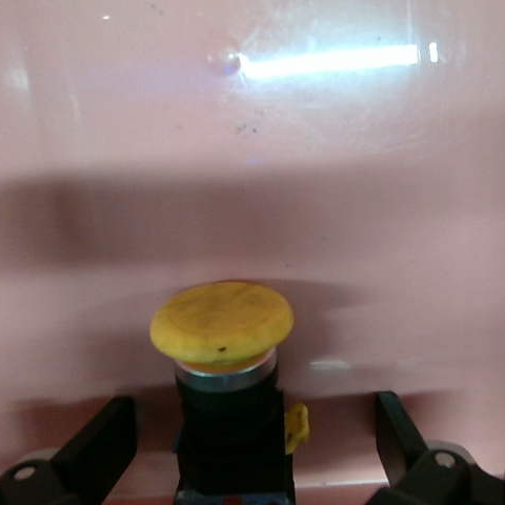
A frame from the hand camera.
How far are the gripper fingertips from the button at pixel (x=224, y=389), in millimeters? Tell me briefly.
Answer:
About 62 mm straight-line.
